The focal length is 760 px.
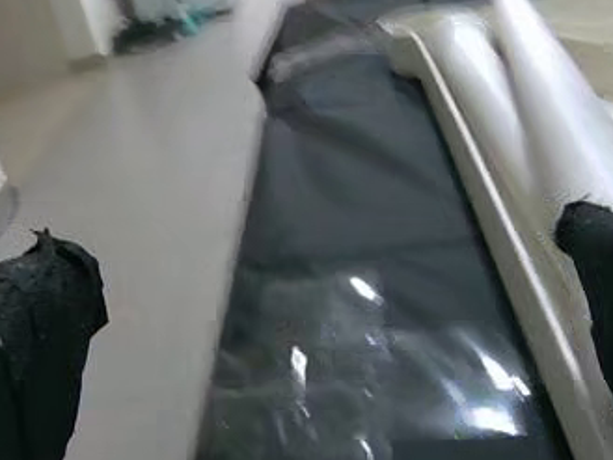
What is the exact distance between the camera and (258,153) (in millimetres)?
491

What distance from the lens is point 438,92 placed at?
46.3 cm

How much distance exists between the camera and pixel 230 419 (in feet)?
0.92

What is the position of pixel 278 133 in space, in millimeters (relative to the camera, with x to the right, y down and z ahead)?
(-19, -66, 511)

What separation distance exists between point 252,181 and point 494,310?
19.3 cm

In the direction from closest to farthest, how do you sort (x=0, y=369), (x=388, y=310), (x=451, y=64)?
(x=0, y=369), (x=388, y=310), (x=451, y=64)

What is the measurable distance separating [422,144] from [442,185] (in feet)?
0.18

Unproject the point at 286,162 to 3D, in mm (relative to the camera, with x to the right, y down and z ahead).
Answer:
(-13, -42, 466)

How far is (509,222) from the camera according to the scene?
314 mm

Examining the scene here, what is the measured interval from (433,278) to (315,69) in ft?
1.04

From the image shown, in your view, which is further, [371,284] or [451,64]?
[451,64]

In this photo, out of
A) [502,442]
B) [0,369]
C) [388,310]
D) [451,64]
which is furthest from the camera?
[451,64]

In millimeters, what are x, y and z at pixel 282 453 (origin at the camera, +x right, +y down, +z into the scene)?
(-8, 75, 262)

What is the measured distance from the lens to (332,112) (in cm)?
51.9

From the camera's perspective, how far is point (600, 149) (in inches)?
11.46

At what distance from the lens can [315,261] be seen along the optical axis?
1.190 feet

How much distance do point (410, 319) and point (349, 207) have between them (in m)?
0.10

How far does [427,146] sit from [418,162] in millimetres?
22

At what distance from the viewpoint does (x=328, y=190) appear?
0.42 m

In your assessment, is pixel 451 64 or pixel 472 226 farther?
pixel 451 64

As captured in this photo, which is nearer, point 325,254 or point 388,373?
point 388,373

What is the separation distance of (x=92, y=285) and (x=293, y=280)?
25.1 cm

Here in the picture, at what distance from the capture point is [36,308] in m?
0.08
